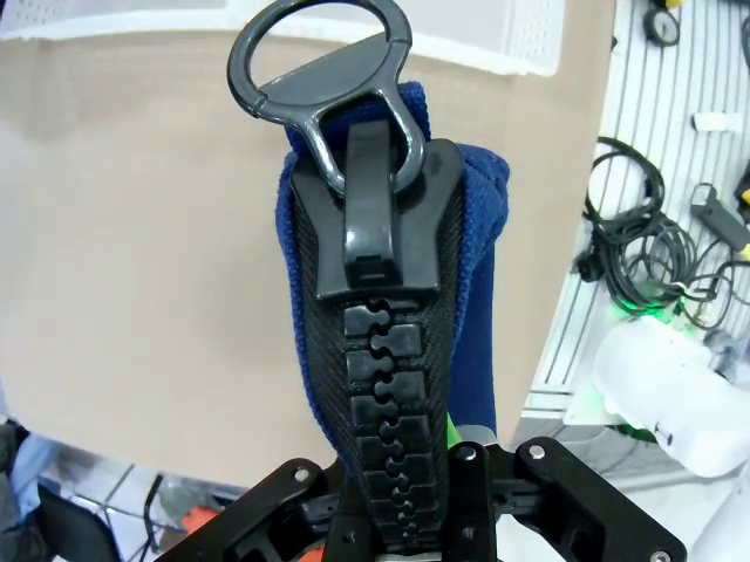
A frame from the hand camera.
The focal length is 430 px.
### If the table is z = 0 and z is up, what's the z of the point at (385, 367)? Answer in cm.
Its height is 27.7 centimeters.

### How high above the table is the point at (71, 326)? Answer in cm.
It's 0.0 centimeters up.

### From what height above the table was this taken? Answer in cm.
It's 33.8 centimeters up.

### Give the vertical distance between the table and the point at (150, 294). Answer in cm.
It's 0.0 centimeters up.

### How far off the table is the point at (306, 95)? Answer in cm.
It's 24.9 centimeters up.

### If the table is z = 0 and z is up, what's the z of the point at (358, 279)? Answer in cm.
It's 27.3 centimeters up.

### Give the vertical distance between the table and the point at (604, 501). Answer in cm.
It's 28.2 centimeters up.

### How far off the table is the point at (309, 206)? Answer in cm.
It's 25.8 centimeters up.

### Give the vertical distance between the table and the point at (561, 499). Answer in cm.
Its height is 27.4 centimeters.

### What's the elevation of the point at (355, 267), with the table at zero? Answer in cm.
Its height is 27.4 centimeters.

